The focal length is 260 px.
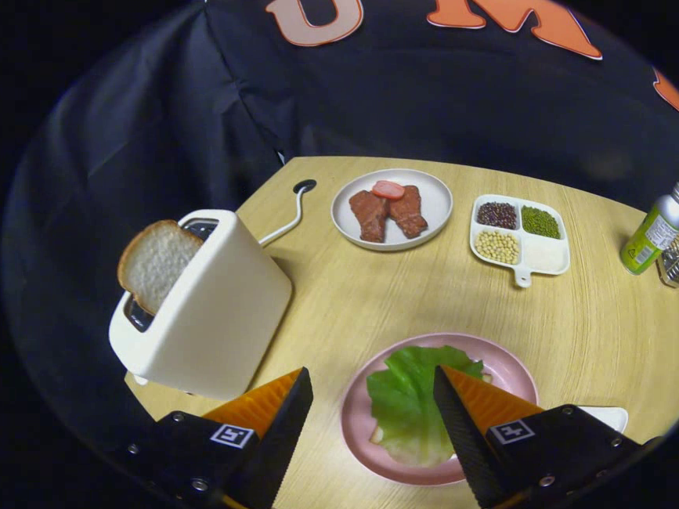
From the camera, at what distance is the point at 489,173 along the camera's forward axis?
0.447 meters

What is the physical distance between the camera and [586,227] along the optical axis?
285 millimetres

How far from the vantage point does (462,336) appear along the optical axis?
229mm

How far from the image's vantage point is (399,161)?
55.7 centimetres

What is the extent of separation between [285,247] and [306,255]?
0.169 feet

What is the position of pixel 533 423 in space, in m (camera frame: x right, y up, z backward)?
(0.064, -0.066, -0.049)

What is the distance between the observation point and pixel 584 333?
0.194m

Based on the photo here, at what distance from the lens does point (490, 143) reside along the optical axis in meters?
0.466

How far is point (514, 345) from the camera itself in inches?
8.98

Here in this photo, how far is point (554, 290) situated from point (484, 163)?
1.366ft

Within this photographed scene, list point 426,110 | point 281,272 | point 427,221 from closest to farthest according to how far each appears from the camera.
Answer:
point 281,272 → point 427,221 → point 426,110

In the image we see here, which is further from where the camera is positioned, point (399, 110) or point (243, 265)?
point (399, 110)

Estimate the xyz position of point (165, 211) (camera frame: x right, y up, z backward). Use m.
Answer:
(-0.590, 0.170, -0.710)

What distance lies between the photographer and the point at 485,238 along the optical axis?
1.065 ft

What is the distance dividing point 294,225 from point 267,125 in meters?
0.606

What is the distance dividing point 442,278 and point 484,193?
229 millimetres

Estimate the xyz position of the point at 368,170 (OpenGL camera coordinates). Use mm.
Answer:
(61, 221, -554)

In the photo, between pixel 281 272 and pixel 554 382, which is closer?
pixel 554 382

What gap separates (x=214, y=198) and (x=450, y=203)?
823 mm

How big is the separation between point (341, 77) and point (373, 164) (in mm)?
318

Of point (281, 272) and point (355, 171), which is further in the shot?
point (355, 171)

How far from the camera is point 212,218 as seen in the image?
0.256 m

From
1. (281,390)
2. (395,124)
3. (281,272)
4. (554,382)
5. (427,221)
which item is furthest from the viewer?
(395,124)
